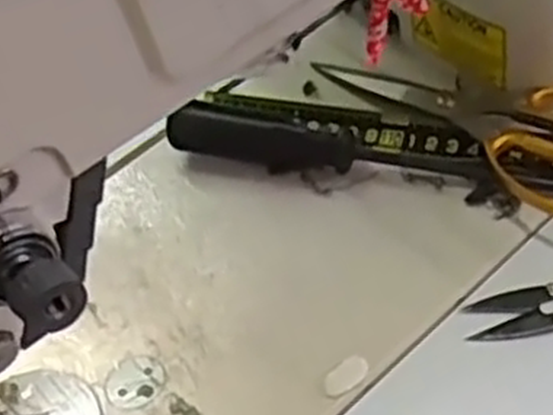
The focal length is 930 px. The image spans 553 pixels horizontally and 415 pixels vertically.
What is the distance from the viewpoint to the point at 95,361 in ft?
1.303

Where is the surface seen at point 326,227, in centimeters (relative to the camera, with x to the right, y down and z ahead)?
(2.3, 0.9, 41.7)

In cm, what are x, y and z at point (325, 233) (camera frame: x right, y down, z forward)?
(2.2, 1.2, 41.6)

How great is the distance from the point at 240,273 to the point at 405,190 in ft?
0.273

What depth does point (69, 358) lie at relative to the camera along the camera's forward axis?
15.76 inches

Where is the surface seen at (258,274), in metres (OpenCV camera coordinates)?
(-0.007, 0.029, 0.409)

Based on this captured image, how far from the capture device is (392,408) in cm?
35.2

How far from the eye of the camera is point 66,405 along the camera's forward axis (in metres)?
0.385

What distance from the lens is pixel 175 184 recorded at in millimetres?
450

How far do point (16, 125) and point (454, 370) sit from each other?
18.9 centimetres

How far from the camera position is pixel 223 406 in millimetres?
370

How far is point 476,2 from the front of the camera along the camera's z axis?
1.363 ft

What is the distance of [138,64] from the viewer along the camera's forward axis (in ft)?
0.886

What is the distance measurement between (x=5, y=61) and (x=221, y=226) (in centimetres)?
19.1

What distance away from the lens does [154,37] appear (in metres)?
0.266

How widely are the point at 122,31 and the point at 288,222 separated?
17.9 centimetres

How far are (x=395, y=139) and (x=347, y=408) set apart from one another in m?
0.143
